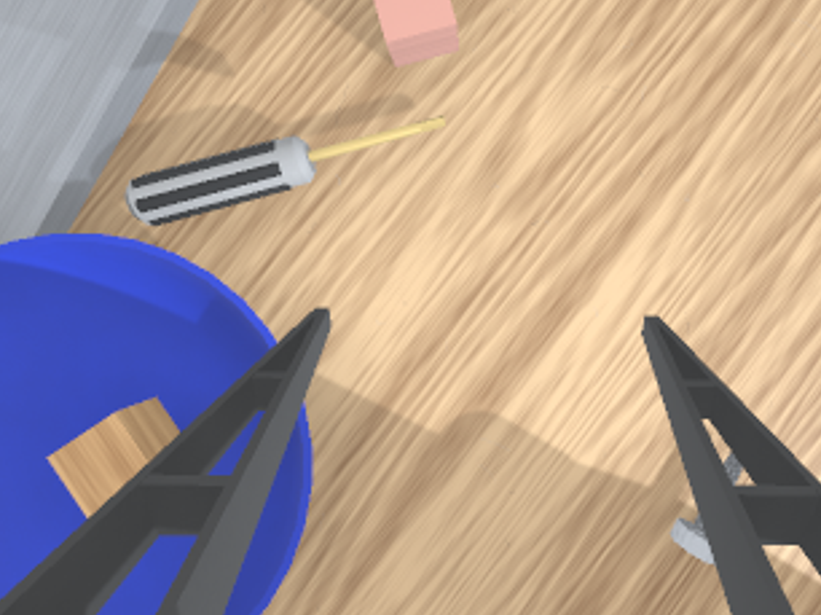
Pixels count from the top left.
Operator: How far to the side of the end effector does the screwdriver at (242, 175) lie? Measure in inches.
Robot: Left by 3.7 inches.
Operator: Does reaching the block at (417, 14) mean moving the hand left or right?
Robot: Left.
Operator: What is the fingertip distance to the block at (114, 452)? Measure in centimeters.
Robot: 14.9 centimeters.
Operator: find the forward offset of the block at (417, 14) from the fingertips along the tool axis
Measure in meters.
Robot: 0.108 meters.
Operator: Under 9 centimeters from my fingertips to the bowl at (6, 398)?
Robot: No.
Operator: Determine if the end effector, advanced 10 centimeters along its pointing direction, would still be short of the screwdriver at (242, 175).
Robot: No.
